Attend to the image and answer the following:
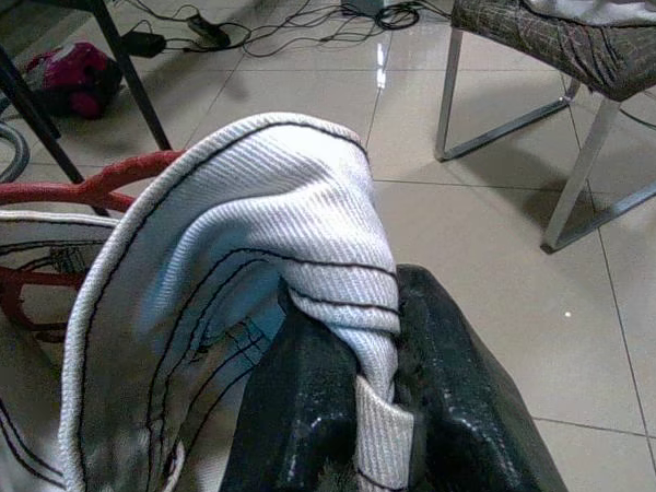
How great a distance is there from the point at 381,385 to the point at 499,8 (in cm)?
90.6

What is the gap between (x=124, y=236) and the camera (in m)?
0.07

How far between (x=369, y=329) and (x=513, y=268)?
0.96 m

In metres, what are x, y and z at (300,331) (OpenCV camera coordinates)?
(-0.004, 0.012, 0.064)

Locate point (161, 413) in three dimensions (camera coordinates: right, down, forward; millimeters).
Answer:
(-37, 37, 97)

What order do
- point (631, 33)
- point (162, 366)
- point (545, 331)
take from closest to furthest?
point (162, 366) → point (631, 33) → point (545, 331)

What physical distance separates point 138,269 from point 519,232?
1.04 metres

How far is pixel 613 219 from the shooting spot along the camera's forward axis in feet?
3.23

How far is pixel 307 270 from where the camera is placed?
0.07m

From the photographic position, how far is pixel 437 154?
46.17 inches

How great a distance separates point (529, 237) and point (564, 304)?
17.3cm

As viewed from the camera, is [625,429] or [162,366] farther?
[625,429]

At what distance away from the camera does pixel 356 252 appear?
0.209 feet

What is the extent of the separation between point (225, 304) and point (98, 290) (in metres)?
0.03

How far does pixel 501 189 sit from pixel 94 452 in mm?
1121

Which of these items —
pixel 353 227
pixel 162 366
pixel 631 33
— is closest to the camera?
pixel 353 227

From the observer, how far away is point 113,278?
6.8cm

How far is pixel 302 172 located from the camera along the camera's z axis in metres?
0.07

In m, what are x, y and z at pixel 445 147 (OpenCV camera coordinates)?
(0.327, -0.275, 1.221)

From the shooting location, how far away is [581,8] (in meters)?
0.69

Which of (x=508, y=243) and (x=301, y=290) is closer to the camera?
(x=301, y=290)

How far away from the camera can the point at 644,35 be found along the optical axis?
25.75 inches

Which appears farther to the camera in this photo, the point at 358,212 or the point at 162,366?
the point at 162,366
